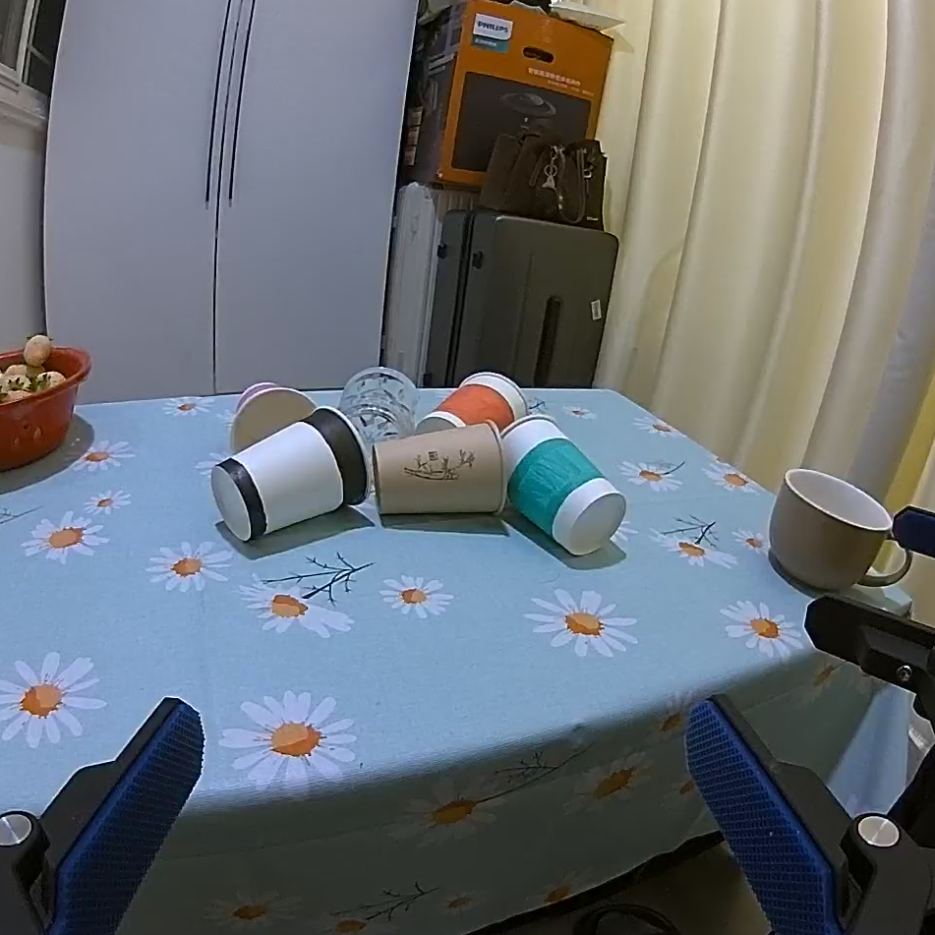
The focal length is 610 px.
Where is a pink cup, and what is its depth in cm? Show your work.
Position in the image: (269, 406)
Opposite edges: (231, 427), (299, 391)
Apparent size = sqrt((299 - 231)**2 + (427 - 391)**2) = 77 px
Real size ~ 5.8 cm
Distance = focal length * real size / apparent size = 610 * 5.8 / 77 = 45.9 cm
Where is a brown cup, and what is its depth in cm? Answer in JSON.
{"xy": [438, 468], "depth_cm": 41.5}
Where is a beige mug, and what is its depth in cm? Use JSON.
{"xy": [830, 529], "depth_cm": 38.4}
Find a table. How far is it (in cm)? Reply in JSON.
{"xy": [210, 655], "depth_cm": 29.6}
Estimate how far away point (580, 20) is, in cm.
113.3
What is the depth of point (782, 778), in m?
0.080
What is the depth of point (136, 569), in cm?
34.7
